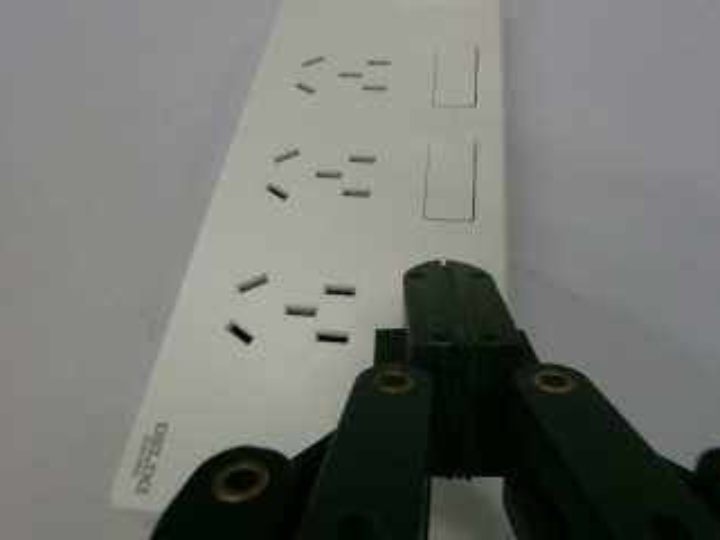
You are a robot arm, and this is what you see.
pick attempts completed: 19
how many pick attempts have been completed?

19 pick attempts

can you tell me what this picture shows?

a white power strip lies on a plain pale surface, with a black gripper reaching over its near end.

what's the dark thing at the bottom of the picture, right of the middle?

it's a black gripper with its jaws closed.

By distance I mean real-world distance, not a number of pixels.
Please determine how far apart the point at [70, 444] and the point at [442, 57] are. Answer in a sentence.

My estimate is 16.3 centimetres.

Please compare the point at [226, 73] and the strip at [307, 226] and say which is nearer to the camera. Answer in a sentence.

That would be the strip at [307, 226].

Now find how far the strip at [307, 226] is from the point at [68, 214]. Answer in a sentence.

It comes to 10.1 centimetres.

